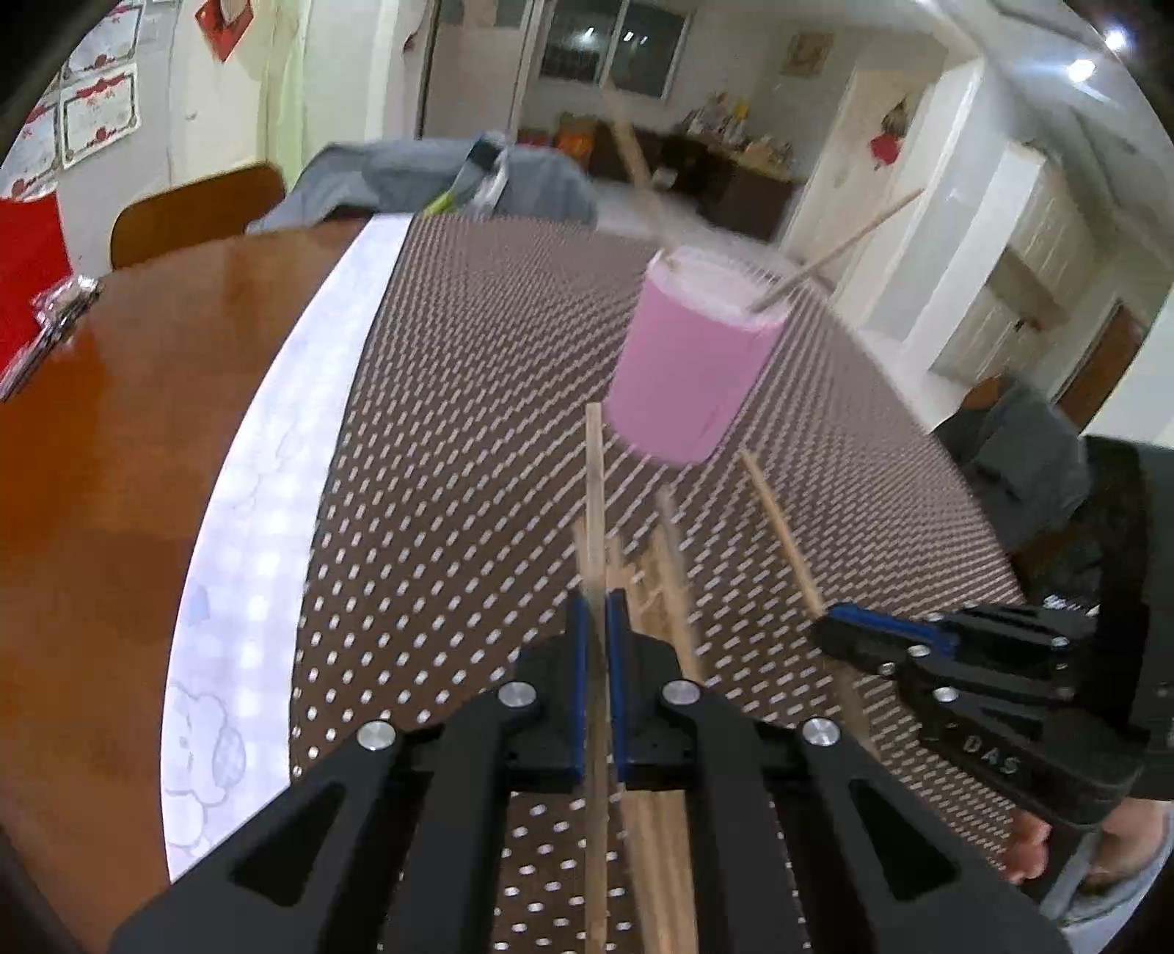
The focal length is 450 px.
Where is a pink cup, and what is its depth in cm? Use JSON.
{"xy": [690, 360], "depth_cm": 22.8}
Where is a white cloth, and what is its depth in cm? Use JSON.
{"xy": [294, 456], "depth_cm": 22.2}
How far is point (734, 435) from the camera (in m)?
0.32
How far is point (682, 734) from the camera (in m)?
0.07
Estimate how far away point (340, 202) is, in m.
0.48
